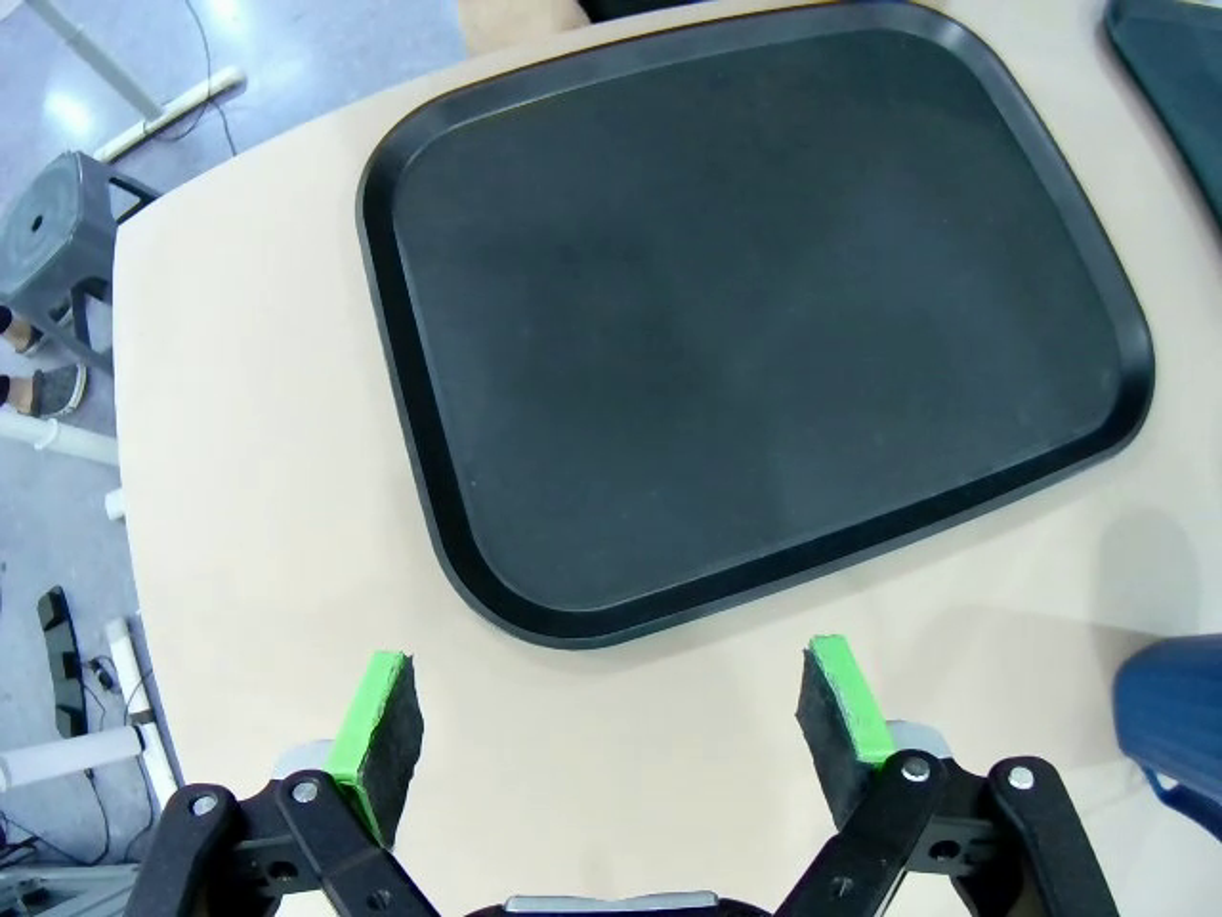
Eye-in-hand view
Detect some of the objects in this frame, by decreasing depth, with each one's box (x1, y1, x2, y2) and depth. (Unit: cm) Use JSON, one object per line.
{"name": "gray shoe", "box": [31, 365, 88, 418], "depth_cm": 125.3}
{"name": "gray plastic stool", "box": [0, 153, 158, 373], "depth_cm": 89.1}
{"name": "black tray", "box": [359, 4, 1153, 648], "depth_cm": 28.1}

